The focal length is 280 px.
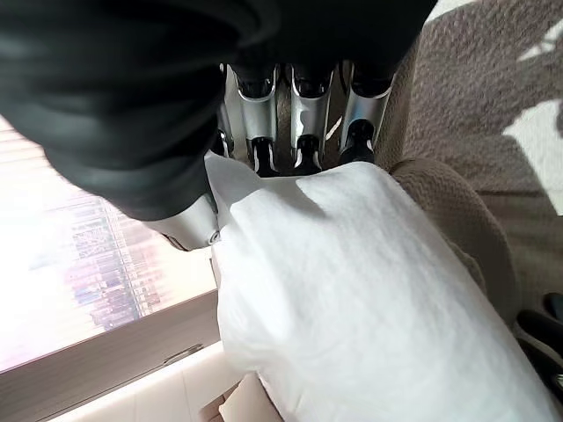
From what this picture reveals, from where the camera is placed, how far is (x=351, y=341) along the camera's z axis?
0.250 ft

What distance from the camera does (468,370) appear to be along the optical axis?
6.9 centimetres

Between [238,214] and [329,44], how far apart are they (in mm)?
51

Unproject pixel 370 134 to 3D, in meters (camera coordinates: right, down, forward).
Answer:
(0.048, -0.042, 0.131)

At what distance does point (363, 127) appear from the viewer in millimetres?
128

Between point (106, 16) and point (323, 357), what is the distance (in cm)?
8.6

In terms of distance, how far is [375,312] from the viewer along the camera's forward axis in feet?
0.249

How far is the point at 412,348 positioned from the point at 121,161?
8.3cm

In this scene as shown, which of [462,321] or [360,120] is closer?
[462,321]

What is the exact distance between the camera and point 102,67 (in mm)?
42

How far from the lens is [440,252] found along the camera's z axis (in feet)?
0.273

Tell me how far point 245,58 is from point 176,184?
41mm

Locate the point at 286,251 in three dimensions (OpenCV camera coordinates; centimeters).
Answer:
(0.5, 0.8, 8.1)

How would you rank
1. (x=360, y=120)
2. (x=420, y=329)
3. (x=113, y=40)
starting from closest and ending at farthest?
(x=113, y=40)
(x=420, y=329)
(x=360, y=120)

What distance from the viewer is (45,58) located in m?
0.039

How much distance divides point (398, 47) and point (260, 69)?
0.146ft

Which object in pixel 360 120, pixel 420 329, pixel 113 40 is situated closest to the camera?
pixel 113 40

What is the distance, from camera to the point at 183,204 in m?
0.074

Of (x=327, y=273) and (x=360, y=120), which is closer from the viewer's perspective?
(x=327, y=273)

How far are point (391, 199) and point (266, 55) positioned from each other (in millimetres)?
55

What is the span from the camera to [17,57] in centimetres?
3.8

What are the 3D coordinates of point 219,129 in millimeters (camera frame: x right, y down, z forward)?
(-22, -44, 128)

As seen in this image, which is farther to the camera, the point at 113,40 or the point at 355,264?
the point at 355,264
